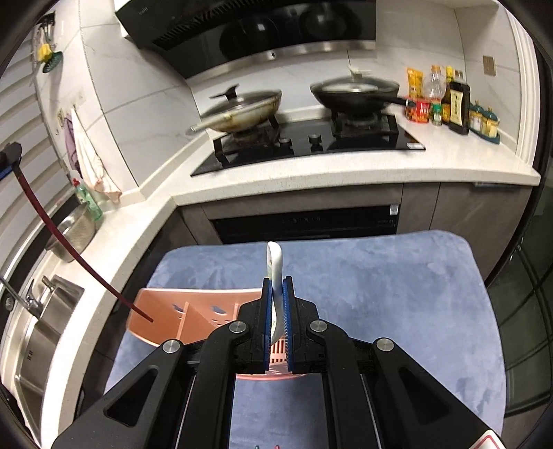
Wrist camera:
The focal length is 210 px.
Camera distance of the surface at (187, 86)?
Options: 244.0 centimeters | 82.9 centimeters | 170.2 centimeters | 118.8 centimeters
82.9 centimeters
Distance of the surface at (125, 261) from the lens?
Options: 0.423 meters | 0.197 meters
0.423 meters
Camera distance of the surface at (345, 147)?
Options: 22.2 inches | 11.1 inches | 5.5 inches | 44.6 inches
22.2 inches
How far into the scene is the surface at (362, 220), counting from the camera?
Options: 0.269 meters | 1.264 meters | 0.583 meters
0.583 meters
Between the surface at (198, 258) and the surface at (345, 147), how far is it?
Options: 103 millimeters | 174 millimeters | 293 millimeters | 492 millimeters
492 millimeters
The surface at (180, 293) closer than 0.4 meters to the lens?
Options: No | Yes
Yes
